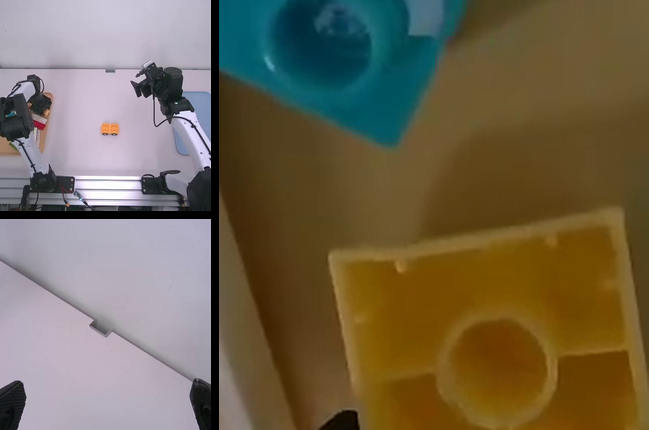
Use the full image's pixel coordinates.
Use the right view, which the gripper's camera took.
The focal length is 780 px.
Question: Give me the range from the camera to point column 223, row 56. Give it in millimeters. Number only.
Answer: 61

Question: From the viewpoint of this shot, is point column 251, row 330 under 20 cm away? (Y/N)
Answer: Y

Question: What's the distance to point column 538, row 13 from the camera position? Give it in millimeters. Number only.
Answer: 86

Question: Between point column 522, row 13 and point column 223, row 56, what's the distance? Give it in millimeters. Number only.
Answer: 38

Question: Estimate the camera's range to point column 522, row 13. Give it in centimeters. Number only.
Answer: 8.6

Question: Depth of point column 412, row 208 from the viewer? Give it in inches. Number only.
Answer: 3.9

